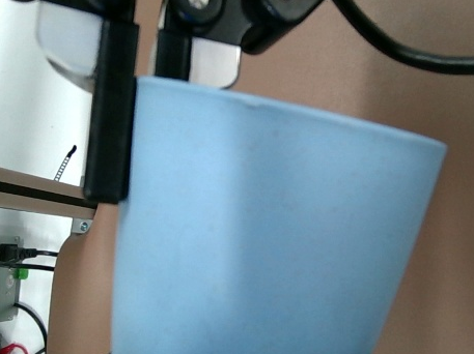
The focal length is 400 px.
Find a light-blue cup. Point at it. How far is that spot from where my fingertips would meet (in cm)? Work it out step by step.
Where the fingertips would meet: at (241, 350), depth ~ 16.4 cm
Light-blue cup: at (271, 214), depth ~ 7.5 cm
Forward = object depth - fingertip depth = 7.5 - 16.4 = -8.9 cm
Right of the fingertips ~ 1.1 cm
Down from the fingertips ~ -5.9 cm
Straight-line distance = sqrt(forward**2 + right**2 + down**2) = sqrt((-8.9)**2 + 1.1**2 + (-5.9)**2) = 10.7 cm
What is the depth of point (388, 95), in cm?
44.8
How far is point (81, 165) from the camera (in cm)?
56.8
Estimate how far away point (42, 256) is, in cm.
56.8
